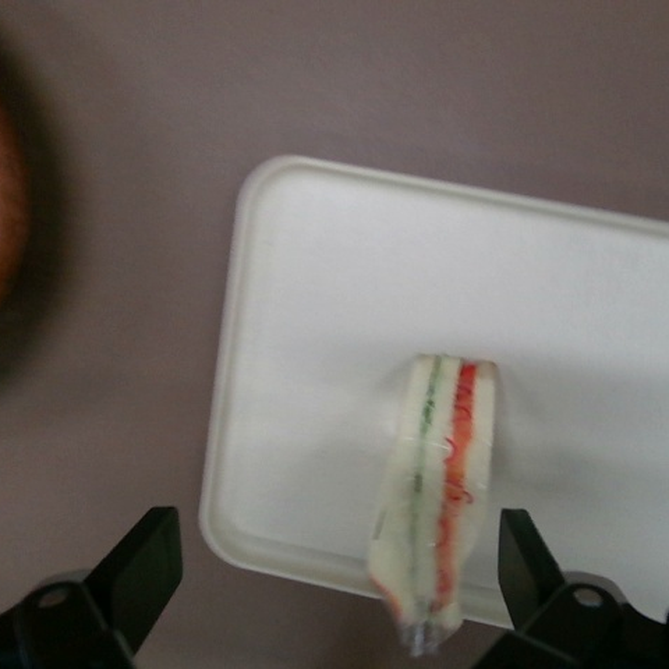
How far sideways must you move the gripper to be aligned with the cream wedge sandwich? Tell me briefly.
41 mm to the right, more or less.
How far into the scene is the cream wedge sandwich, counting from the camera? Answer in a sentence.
The depth is 294 mm.
